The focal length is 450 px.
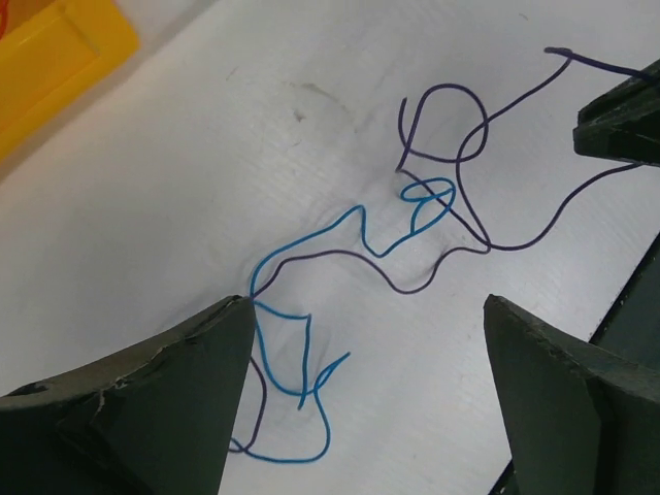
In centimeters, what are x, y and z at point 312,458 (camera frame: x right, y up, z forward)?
(-0.9, -11.9, 25.0)

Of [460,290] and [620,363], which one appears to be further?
[460,290]

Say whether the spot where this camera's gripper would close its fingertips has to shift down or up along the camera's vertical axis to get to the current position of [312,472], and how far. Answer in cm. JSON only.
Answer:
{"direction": "down", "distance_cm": 10.7}

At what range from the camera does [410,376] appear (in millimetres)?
257

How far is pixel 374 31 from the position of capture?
0.748 feet

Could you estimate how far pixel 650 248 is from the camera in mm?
292

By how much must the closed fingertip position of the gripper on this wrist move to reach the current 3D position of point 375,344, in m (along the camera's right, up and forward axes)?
(0.014, -0.034, 0.101)

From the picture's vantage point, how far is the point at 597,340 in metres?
0.286

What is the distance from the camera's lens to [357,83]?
23.0 centimetres

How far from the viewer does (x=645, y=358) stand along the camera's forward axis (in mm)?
296

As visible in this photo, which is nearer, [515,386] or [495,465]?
[515,386]

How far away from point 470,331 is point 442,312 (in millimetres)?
23

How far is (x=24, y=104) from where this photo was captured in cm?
16.9

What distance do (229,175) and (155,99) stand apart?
0.154 feet

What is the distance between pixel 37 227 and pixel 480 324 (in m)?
0.235

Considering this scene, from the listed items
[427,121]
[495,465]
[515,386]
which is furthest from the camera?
[495,465]

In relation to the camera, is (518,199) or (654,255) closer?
(518,199)

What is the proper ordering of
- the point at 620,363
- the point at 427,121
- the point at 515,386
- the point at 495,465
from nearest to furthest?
1. the point at 620,363
2. the point at 515,386
3. the point at 427,121
4. the point at 495,465

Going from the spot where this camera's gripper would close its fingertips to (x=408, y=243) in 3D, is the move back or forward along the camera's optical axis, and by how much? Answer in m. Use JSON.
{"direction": "forward", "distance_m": 0.098}

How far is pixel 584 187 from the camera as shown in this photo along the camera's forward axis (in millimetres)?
267

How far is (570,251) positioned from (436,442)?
14.8 cm

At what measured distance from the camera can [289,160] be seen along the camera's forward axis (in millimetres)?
228

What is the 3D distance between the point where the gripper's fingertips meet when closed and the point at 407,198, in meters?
0.111

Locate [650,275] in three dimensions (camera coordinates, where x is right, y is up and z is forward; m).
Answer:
(0.225, -0.020, 0.289)

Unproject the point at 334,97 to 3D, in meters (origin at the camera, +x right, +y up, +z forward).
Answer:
(0.003, 0.076, 0.228)

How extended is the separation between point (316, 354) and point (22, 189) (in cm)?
15.7
